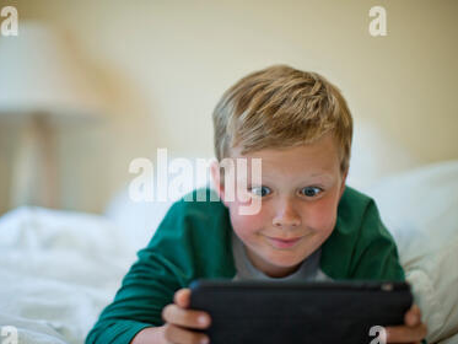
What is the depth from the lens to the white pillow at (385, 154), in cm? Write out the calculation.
Edge pixels: (361, 119), (361, 189)
Actual span across the view ≈ 13.3 cm
Span in pixels = 189 - 119 = 70 px
Focal length ≈ 470 px
Distance from the camera = focal length * actual span / span in pixels = 470 * 13.3 / 70 = 89.3 cm
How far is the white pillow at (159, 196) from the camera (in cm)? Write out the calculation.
Edge pixels: (124, 241), (210, 158)
Actual span across the view ≈ 26.5 cm
Span in pixels = sqrt((210 - 124)^2 + (241 - 158)^2) = 120 px
Distance from the camera = focal length * actual span / span in pixels = 470 * 26.5 / 120 = 103.8 cm
